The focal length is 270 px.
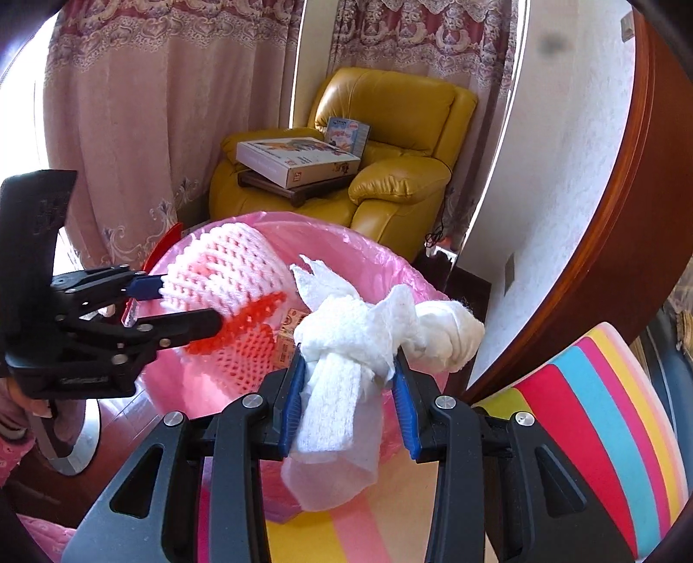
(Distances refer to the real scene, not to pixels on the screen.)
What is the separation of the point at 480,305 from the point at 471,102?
3.455 feet

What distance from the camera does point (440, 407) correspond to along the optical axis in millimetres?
73

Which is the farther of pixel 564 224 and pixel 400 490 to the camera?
pixel 564 224

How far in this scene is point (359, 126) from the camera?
981 mm

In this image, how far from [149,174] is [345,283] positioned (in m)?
1.038

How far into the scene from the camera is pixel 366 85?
3.415ft

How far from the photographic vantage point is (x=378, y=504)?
0.120 metres

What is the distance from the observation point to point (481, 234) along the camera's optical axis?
1.277 m

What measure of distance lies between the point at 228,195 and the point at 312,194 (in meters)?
0.345

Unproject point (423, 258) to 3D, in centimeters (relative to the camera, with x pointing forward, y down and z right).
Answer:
(160.1, -17.3, 46.5)

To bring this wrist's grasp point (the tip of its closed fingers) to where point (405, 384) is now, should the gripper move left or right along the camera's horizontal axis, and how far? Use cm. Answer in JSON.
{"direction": "right", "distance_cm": 1.8}

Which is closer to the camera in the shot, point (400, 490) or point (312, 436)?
point (312, 436)

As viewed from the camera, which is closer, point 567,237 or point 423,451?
point 423,451

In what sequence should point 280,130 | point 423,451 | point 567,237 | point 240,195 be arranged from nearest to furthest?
point 423,451, point 567,237, point 240,195, point 280,130

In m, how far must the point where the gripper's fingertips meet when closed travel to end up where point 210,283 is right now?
0.094

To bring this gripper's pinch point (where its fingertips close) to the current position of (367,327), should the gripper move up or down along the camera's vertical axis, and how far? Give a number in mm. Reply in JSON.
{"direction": "up", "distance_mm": 21}

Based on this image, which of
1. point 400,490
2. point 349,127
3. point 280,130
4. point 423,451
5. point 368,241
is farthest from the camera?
point 280,130

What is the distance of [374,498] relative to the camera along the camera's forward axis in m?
0.123

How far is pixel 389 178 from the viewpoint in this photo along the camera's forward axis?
712mm

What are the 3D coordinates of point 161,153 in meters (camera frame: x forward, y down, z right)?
(0.719, -0.495, -0.697)

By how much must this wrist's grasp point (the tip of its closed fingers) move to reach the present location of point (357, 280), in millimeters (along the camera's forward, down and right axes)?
(153, -43, 9)

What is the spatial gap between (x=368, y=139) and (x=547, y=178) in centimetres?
86.2

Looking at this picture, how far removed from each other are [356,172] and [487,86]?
2.882 ft

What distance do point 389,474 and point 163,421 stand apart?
136 millimetres

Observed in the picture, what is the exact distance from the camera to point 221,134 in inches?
39.76

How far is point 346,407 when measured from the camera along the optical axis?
0.253ft

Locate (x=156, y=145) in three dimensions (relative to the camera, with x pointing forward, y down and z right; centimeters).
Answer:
(68.5, -51.6, -70.5)
